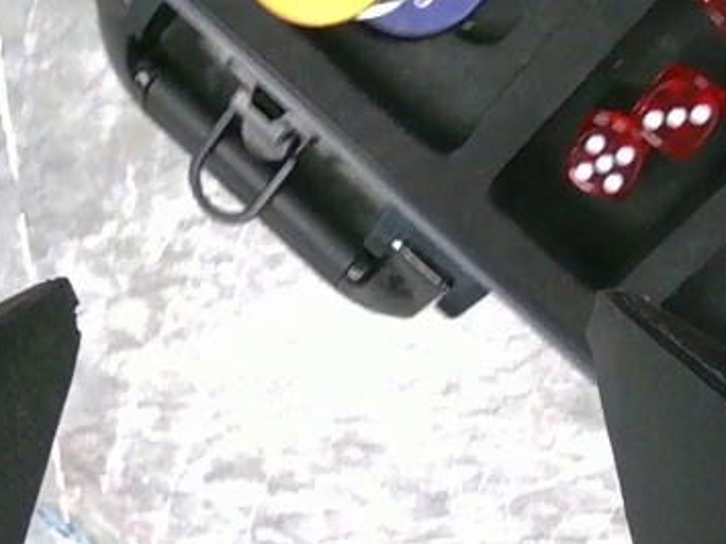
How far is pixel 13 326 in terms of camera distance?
0.125 m

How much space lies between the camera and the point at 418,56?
0.765 ft

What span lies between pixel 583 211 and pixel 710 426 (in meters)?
0.139

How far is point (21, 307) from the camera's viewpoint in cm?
13.0

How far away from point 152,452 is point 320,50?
203 mm

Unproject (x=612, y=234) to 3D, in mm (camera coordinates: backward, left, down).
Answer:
(-232, -65, -10)

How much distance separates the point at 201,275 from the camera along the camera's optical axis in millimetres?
330

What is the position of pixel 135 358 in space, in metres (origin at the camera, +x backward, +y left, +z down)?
(-0.354, 0.089, 0.034)

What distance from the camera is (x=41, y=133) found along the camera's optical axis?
0.334 metres

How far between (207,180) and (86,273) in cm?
7.0

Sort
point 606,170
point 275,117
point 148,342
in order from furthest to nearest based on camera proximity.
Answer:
point 148,342 → point 275,117 → point 606,170

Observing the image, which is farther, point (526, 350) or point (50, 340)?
point (526, 350)

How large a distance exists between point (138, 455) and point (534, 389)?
0.168 metres

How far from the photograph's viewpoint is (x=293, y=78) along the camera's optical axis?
23.5cm

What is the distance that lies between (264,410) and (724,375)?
0.254 meters

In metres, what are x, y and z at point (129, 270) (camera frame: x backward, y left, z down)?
(-0.341, 0.089, -0.001)

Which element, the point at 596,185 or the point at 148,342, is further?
the point at 148,342

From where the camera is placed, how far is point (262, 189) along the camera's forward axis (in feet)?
0.920

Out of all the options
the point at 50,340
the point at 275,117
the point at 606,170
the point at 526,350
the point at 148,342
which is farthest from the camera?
the point at 148,342

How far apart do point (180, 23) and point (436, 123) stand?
99mm

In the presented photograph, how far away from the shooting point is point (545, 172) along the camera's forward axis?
9.08 inches

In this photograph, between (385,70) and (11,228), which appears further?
(11,228)

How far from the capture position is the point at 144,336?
0.349 m
